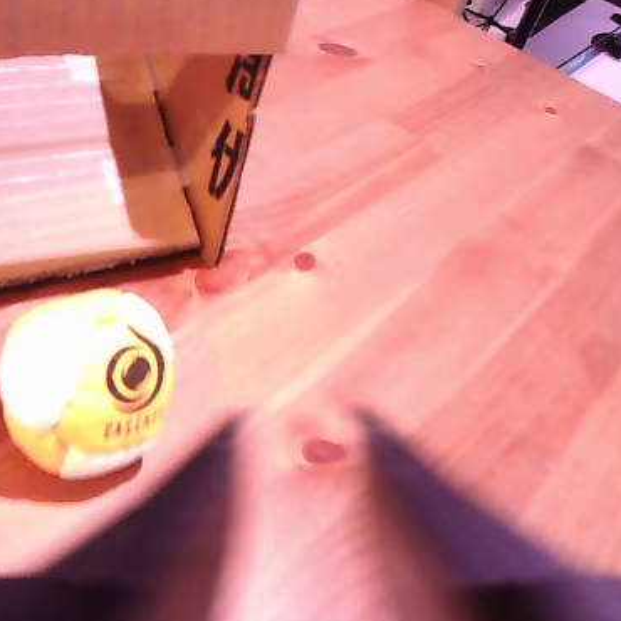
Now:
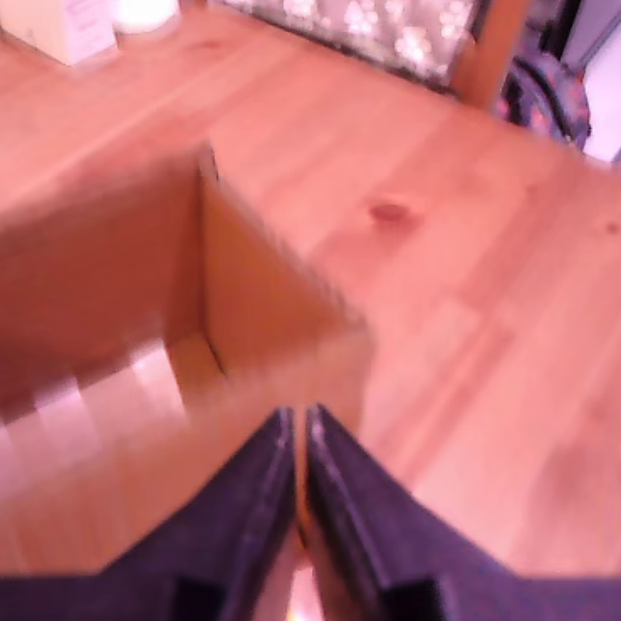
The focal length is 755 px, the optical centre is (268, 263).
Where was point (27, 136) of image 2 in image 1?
out of view
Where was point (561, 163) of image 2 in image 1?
[511, 57]
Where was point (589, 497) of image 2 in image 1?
[495, 280]
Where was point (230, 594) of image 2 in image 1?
on the gripper
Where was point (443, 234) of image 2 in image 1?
[388, 76]
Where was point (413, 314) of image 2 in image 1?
[345, 121]
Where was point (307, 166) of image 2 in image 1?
hidden
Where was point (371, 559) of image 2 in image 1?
on the gripper
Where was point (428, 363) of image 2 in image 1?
[353, 156]
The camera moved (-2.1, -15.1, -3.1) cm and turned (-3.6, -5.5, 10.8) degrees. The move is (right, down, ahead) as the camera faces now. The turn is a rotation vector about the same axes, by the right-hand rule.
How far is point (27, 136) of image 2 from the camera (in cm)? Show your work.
Same point in image 1: out of view, so can't triangulate
Estimated depth ~ 58.6 cm
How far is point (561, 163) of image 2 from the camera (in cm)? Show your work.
Same point in image 1: (511, 57)
Lens distortion: small
Corrected for the turn = (511, 57) rotated by (3.6, 5.5, -10.8) degrees = (549, -55)
Shift in y = -55 - 163 = -218 px
Pixels from centre = -55 - 263 = -318 px
Depth = (focal length * move down - pixels from centre * move ahead) / shift = (755 * (-15.1) - (-318) * (-3.1)) / (-218) = (-11400.5 - 985.8) / (-218) = -12386.3 / (-218) = 56.8 cm
